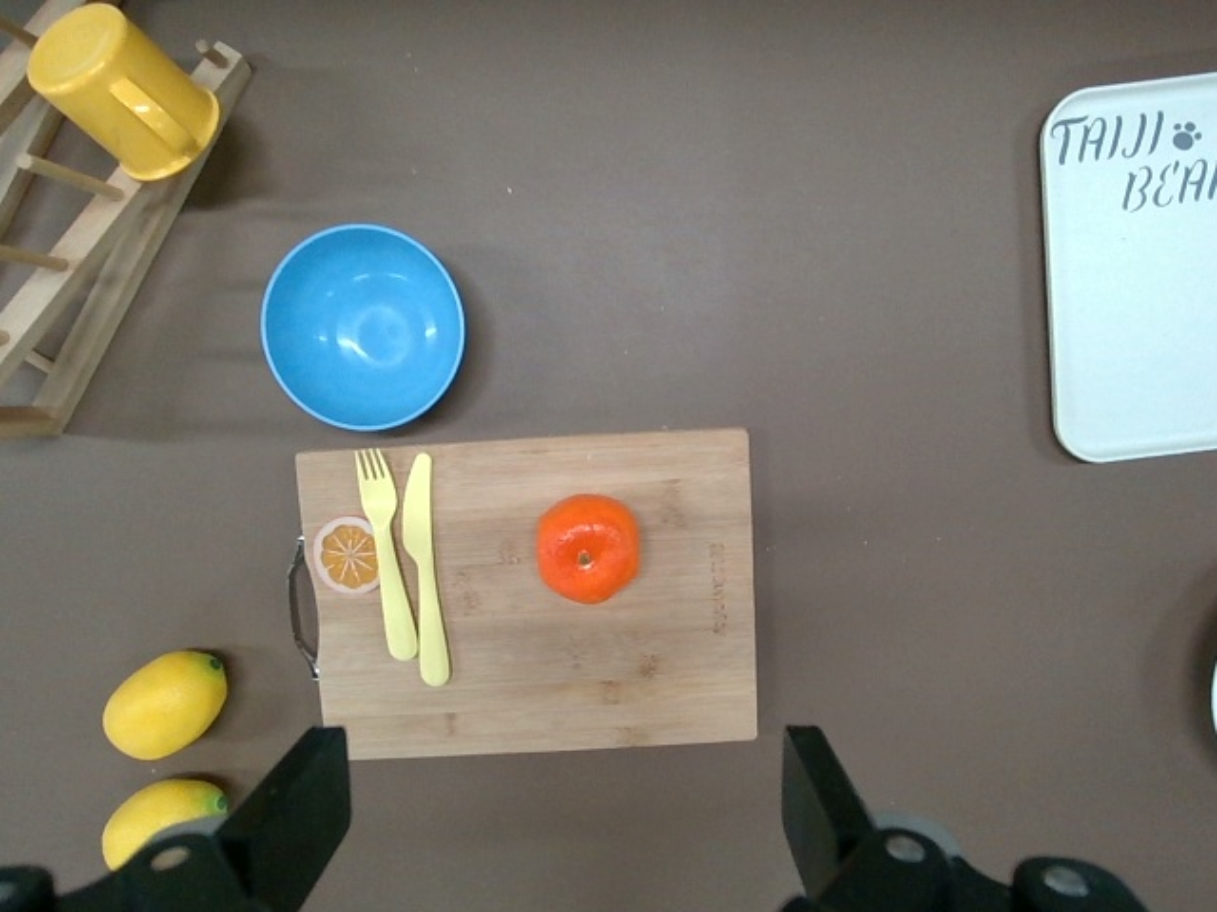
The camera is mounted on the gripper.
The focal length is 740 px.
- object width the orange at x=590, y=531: 6.8 centimetres
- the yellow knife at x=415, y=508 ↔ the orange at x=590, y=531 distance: 14.0 centimetres
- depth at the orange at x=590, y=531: 48.5 centimetres
